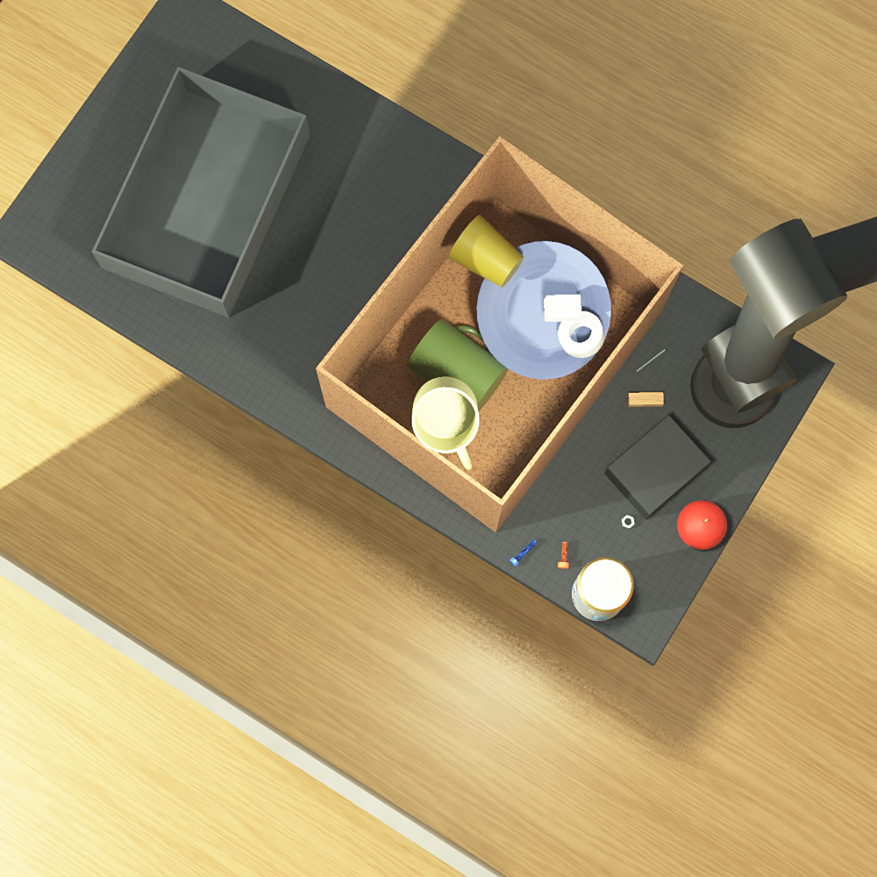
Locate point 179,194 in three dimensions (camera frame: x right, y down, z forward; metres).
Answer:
(-0.377, -0.356, 2.501)

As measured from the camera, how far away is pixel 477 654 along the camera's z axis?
3.002 meters

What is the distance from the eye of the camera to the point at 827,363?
2454 mm

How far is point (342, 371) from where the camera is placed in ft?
7.712

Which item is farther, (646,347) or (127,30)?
(127,30)

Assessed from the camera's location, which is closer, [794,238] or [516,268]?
[794,238]

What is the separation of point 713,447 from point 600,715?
732 mm

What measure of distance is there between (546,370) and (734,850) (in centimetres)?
104.0

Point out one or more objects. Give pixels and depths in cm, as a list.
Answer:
- plate (524, 310): 238.3 cm
- block (562, 308): 230.1 cm

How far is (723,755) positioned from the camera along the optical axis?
2.967 metres

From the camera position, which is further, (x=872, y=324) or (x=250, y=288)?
(x=872, y=324)

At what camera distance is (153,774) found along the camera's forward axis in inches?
116.38

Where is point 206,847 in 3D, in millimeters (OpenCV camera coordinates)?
(-396, 698, 2931)

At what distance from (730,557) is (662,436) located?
0.719 m

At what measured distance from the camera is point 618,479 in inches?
93.36

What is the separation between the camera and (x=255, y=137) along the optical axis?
99.21 inches

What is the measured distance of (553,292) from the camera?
2.368m

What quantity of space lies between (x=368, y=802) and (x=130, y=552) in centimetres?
101.8
